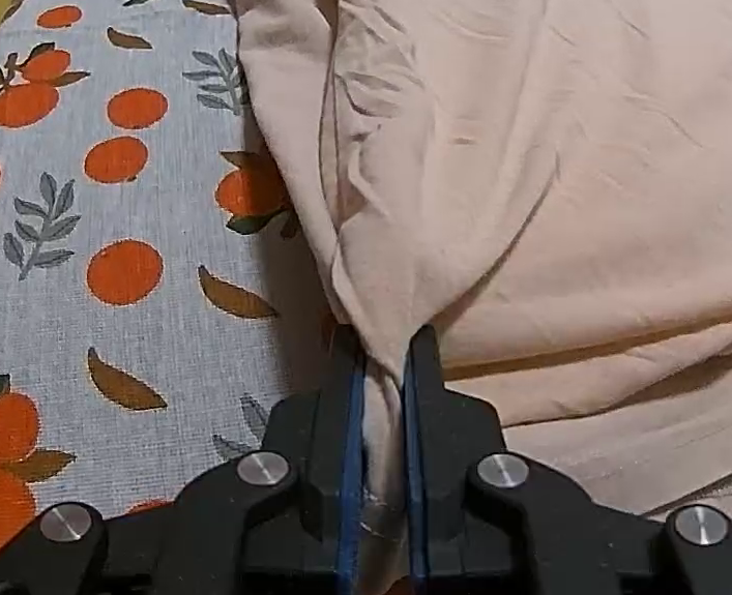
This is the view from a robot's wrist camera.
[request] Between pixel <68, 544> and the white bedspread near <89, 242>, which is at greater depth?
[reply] The white bedspread near <89, 242>
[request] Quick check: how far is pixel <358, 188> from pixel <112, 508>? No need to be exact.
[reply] 4 inches
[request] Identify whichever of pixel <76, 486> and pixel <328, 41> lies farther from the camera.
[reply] Pixel <328, 41>
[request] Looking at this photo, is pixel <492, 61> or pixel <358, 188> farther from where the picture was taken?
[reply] Pixel <492, 61>
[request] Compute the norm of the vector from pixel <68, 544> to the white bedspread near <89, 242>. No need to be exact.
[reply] 4 inches
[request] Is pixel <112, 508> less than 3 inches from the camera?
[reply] No
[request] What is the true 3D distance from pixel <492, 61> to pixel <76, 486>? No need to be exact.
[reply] 7 inches
